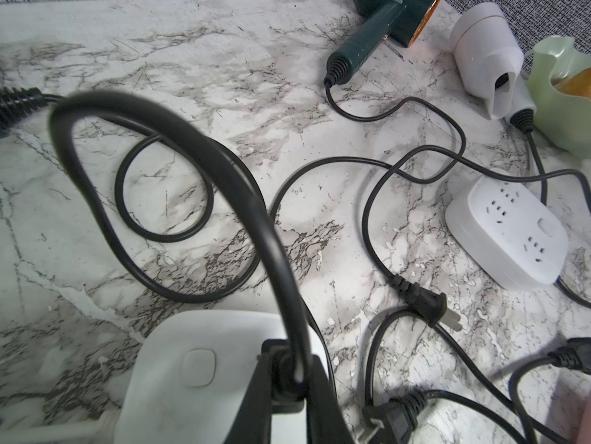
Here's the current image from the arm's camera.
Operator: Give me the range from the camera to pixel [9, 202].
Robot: 14.3 centimeters from the camera.
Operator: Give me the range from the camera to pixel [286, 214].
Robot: 20.0 centimeters from the camera.
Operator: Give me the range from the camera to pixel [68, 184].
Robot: 15.8 centimeters from the camera.
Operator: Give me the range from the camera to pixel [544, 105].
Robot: 35.2 centimeters from the camera.
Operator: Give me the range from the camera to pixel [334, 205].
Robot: 21.8 centimeters from the camera.
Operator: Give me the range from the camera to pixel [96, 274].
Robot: 14.2 centimeters from the camera.
